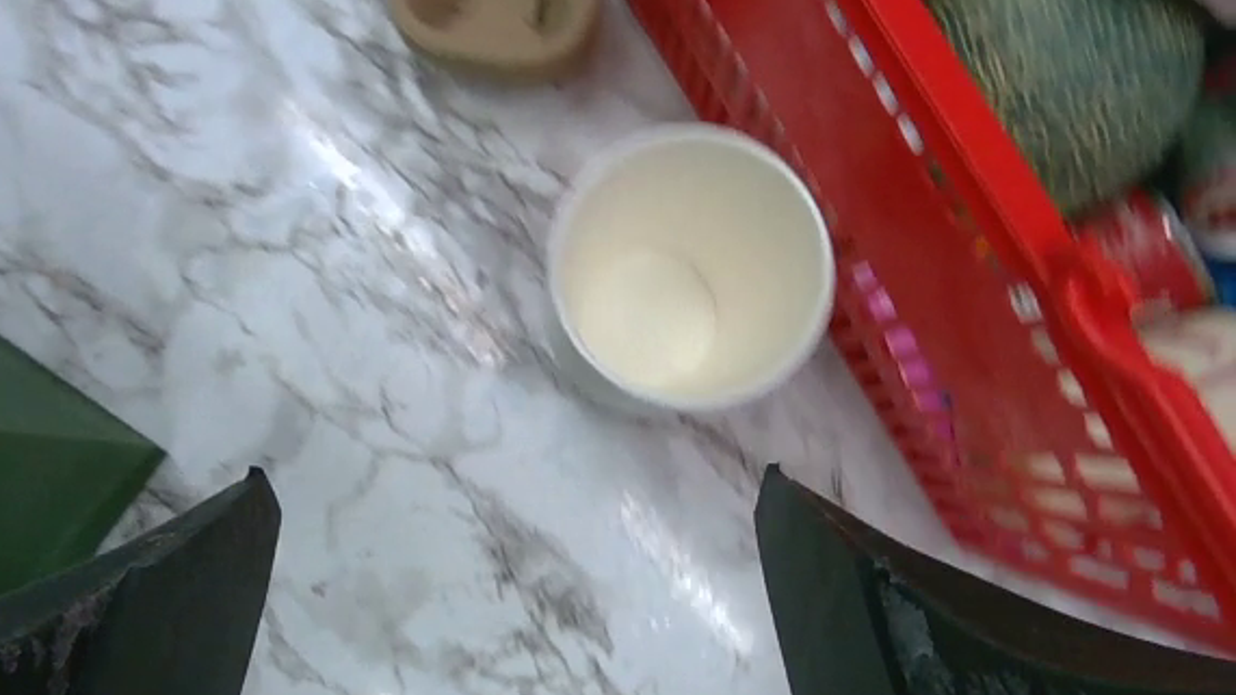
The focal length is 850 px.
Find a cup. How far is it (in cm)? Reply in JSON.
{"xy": [689, 245], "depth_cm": 32.7}
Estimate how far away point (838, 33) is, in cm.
27.8
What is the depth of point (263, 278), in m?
0.460
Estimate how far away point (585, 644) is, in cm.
43.8
